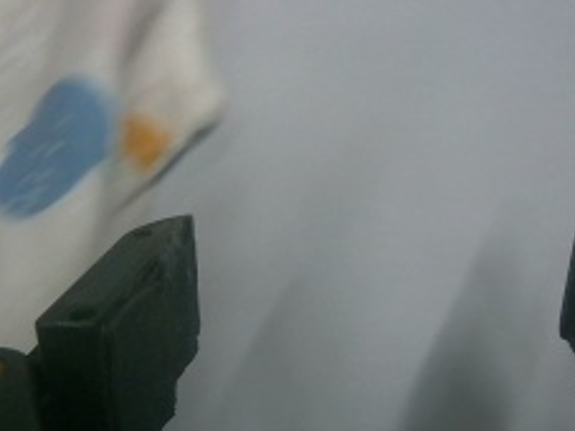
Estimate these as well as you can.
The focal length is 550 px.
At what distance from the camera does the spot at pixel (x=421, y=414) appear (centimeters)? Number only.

11.3

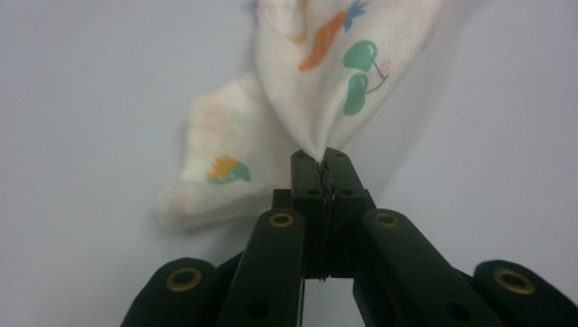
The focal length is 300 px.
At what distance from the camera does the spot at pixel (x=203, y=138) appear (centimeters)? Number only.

15.2

